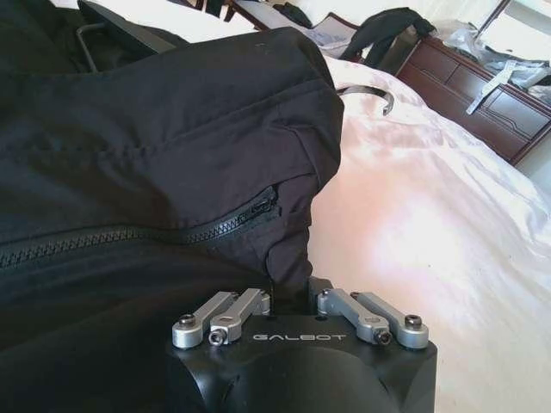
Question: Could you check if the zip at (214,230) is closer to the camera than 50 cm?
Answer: Yes.

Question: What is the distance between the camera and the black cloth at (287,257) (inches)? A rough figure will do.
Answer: 8 in.

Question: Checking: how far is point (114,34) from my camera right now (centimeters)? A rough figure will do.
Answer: 32 cm.

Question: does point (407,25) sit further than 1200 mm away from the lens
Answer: Yes.

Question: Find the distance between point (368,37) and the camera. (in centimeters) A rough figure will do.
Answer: 260 cm.

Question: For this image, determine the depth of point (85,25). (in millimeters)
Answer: 322 mm.

